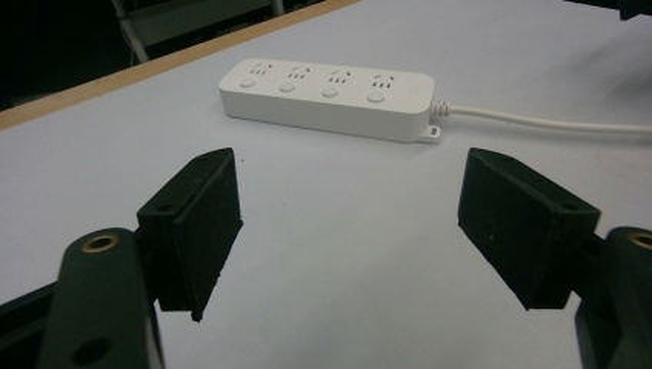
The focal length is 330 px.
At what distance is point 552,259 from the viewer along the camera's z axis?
0.075 m

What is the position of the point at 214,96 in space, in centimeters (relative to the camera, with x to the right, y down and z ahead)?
(-12.3, -9.8, 37.2)

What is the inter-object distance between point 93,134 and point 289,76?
211 mm

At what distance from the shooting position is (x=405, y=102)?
0.280 m

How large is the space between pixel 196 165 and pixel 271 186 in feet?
0.559

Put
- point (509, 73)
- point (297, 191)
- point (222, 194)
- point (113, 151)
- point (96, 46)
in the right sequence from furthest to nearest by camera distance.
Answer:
point (96, 46) > point (509, 73) > point (113, 151) > point (297, 191) > point (222, 194)

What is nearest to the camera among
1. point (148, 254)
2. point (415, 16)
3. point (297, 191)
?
point (148, 254)

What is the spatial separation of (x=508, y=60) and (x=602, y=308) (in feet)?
1.263

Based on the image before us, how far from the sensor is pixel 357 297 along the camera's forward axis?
194mm

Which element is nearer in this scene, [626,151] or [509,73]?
[626,151]

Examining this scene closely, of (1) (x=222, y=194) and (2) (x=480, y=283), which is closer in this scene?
(1) (x=222, y=194)

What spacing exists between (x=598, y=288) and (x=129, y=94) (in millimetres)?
451

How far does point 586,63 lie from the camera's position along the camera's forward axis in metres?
0.361

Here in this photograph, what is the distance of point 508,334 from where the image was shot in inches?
6.80

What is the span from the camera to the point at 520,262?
8.3cm

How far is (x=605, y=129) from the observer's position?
0.871 ft

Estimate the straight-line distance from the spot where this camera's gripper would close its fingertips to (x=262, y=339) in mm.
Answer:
113

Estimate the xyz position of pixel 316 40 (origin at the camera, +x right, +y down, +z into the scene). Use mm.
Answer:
(-12, -198, 459)

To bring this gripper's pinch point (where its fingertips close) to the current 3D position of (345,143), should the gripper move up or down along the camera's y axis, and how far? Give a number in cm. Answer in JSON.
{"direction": "up", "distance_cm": 4.2}

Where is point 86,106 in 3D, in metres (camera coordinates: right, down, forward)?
(-0.275, -0.089, 0.381)

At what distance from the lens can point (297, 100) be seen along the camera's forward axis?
298 mm

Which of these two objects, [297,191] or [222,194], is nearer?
[222,194]

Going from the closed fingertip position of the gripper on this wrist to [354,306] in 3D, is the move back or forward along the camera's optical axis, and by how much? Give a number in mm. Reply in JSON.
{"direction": "forward", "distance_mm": 78}

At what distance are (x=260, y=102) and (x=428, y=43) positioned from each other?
0.803 ft

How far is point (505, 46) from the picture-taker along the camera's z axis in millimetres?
402

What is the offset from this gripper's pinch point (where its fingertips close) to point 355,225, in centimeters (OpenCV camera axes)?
(1.1, 2.2, 11.9)

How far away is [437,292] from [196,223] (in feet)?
0.518
